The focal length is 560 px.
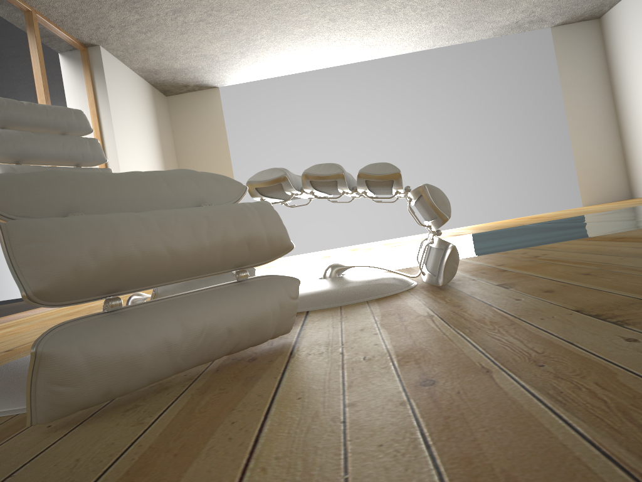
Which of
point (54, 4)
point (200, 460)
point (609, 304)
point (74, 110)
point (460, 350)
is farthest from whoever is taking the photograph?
point (54, 4)

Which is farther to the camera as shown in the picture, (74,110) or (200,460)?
(74,110)

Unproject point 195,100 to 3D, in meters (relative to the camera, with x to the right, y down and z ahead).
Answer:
(-1.72, -1.71, 7.64)

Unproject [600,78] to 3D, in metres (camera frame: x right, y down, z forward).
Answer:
(3.75, -1.95, 7.44)

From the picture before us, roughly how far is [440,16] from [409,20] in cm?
37

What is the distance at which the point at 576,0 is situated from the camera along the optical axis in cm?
661

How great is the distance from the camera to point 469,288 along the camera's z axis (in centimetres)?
150

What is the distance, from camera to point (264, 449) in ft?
1.88

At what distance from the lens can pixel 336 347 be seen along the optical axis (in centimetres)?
102

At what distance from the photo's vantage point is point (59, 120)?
7.86ft

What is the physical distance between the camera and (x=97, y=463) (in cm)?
62

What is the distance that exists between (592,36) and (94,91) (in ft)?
20.7

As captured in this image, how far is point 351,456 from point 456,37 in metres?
7.40

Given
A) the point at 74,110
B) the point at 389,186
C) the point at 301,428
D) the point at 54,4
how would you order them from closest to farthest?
the point at 301,428, the point at 389,186, the point at 74,110, the point at 54,4

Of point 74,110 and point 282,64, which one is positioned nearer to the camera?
point 74,110

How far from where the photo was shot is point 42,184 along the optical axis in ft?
2.93

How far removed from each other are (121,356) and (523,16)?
23.5ft

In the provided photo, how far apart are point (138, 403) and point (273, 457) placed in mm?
391

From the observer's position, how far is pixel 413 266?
251 centimetres

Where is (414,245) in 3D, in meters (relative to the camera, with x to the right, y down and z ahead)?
(0.76, 0.17, 4.50)

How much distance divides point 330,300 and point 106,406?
2.69 feet

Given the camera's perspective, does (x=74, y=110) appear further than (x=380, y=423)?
Yes

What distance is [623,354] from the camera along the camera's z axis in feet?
2.25
